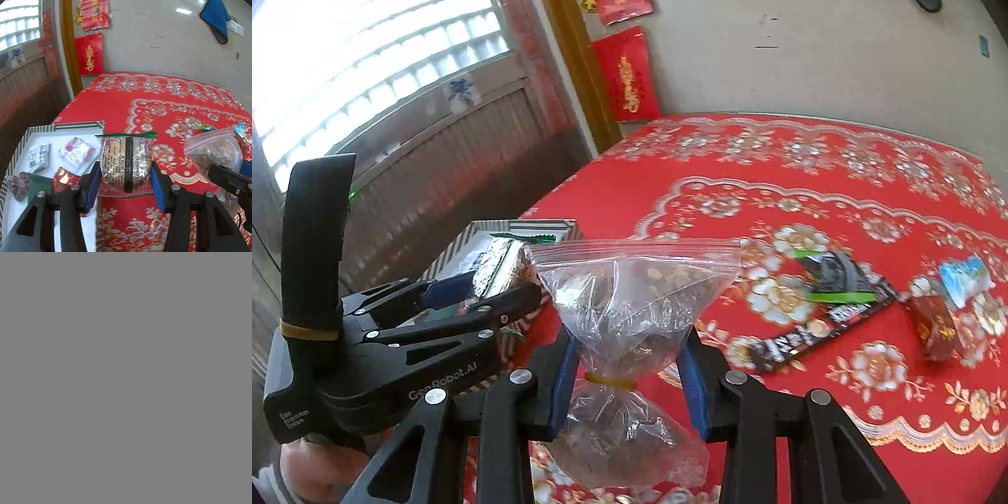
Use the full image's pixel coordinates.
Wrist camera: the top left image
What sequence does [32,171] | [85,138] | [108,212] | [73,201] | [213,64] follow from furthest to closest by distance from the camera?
[213,64] → [85,138] → [32,171] → [108,212] → [73,201]

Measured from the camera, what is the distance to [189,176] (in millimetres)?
190

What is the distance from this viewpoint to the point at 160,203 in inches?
2.68

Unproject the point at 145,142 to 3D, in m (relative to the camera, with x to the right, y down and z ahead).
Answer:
(0.019, 0.016, 0.115)

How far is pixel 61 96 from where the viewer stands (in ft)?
2.036

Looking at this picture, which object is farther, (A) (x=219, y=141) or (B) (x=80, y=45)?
(B) (x=80, y=45)

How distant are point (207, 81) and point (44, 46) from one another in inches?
36.58

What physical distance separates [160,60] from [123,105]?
0.424m

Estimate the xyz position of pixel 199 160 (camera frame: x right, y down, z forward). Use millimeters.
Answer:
(70, 32, 94)

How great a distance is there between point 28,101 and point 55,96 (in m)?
0.202

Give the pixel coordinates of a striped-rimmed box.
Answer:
[18, 147]

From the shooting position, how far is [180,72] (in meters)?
0.599

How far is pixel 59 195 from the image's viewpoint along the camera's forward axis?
0.065 meters

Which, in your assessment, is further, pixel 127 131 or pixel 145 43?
pixel 145 43

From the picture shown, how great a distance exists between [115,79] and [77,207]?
0.555m

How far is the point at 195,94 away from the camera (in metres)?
0.444

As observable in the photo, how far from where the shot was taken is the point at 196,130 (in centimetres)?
28.3

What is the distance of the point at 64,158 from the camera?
0.671ft
